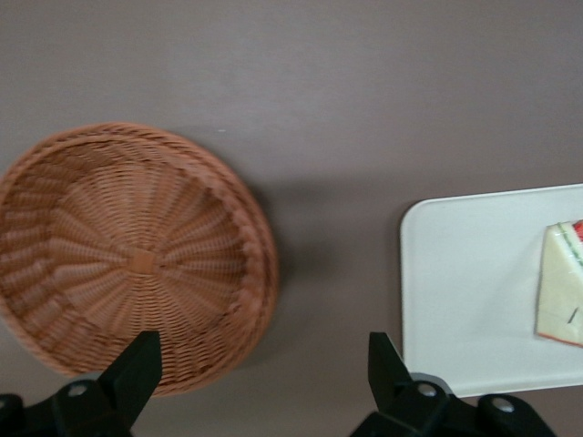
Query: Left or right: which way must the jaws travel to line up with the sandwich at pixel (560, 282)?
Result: That's right.
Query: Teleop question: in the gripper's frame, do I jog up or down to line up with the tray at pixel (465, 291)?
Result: For pointing at the tray at pixel (465, 291), the required vertical shift in the gripper frame is down.
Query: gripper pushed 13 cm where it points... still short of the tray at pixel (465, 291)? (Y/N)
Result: Y
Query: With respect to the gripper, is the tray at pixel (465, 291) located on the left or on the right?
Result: Easy: right.
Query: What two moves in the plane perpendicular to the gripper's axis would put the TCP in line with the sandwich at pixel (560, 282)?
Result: Shift 31.8 cm to the right and 5.4 cm down.
